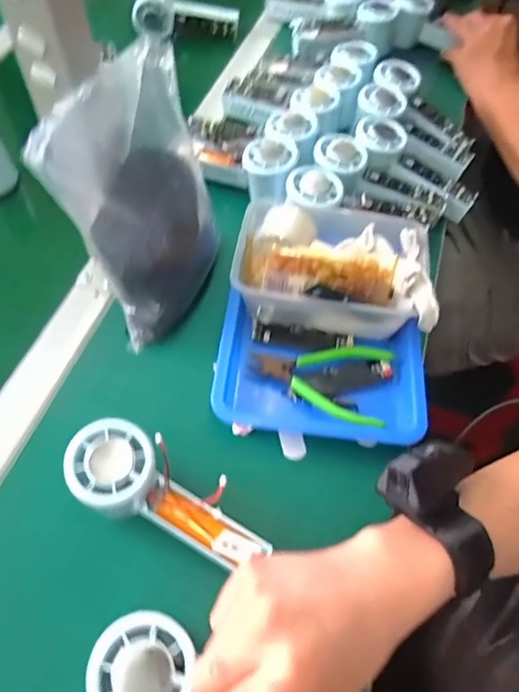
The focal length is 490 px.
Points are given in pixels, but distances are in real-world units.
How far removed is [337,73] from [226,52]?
0.27 meters

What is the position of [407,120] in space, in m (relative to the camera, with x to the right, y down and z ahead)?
(0.174, -0.265, 0.581)

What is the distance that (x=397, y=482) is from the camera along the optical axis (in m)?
0.30

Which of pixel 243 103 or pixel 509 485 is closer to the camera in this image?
pixel 509 485

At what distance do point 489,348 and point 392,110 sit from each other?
373 mm

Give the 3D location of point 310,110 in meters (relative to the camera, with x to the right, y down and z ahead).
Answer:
(0.057, -0.263, 0.551)

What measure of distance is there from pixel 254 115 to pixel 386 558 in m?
0.52

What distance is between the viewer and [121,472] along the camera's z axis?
0.33m

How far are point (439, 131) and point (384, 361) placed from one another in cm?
32.9

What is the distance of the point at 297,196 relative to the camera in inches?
18.83

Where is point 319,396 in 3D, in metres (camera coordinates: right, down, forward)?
(0.049, 0.042, 0.408)

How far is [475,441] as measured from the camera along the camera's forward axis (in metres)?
1.14

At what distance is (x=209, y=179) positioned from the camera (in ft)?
1.83

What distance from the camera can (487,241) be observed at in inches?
27.26

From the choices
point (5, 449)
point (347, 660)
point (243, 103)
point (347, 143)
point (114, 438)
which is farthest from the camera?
point (243, 103)

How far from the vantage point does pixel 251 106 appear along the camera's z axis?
60.1 centimetres

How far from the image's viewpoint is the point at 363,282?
16.23 inches

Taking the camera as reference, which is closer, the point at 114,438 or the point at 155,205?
the point at 114,438

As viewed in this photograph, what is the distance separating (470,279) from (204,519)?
540 millimetres

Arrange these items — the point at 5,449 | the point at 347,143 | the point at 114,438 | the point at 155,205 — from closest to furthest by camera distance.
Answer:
the point at 114,438, the point at 155,205, the point at 5,449, the point at 347,143

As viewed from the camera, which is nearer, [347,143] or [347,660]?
[347,660]

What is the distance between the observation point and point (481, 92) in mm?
638

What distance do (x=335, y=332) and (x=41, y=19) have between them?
315 millimetres
